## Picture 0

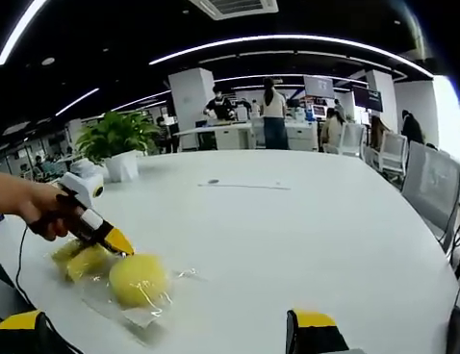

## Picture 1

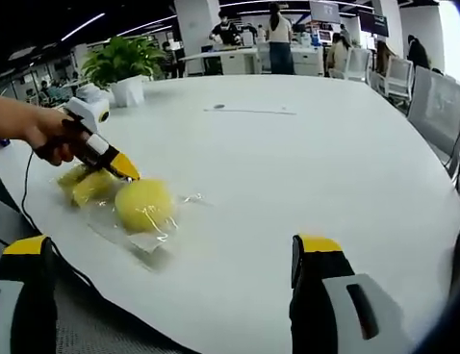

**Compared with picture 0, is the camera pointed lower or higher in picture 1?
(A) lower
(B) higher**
(A)

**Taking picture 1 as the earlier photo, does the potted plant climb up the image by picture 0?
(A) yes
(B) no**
(B)

